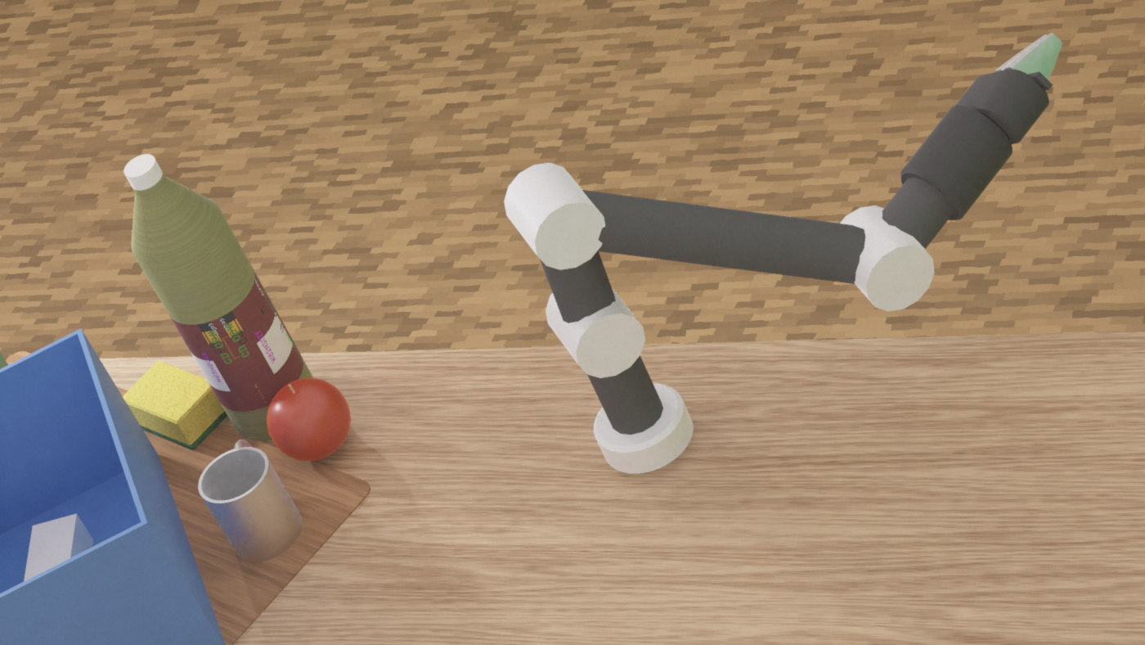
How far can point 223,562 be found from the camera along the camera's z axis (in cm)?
289.9

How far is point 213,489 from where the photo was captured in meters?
2.884

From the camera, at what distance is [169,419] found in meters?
3.013

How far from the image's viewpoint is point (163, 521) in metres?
2.818

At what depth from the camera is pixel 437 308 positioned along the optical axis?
14.283 ft

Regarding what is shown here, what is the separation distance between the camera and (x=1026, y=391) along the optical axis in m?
2.707

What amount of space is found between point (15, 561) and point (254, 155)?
72.12 inches

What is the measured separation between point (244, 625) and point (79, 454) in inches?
11.41

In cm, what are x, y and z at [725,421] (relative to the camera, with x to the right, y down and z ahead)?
(13.4, 8.7, 280.8)

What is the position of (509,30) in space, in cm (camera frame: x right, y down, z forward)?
(-9.5, -43.5, 477.4)

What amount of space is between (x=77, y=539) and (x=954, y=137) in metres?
0.889

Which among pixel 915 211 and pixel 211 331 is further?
pixel 211 331

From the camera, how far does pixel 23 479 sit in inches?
118.34

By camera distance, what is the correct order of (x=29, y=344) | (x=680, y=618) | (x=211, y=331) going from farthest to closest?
(x=29, y=344) > (x=211, y=331) > (x=680, y=618)

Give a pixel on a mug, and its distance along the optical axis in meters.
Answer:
[250, 503], 2.838 meters

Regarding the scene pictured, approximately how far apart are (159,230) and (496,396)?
34.6 centimetres

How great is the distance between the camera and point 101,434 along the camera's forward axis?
3005 mm

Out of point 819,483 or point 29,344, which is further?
point 29,344
